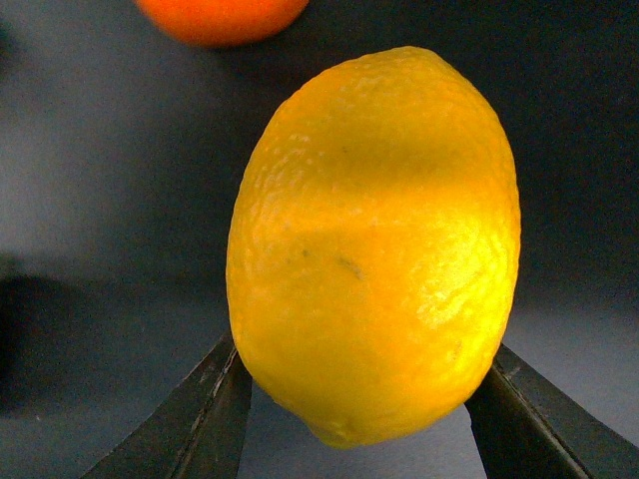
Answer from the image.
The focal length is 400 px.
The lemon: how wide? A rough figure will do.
54 mm
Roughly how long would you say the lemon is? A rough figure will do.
76 mm
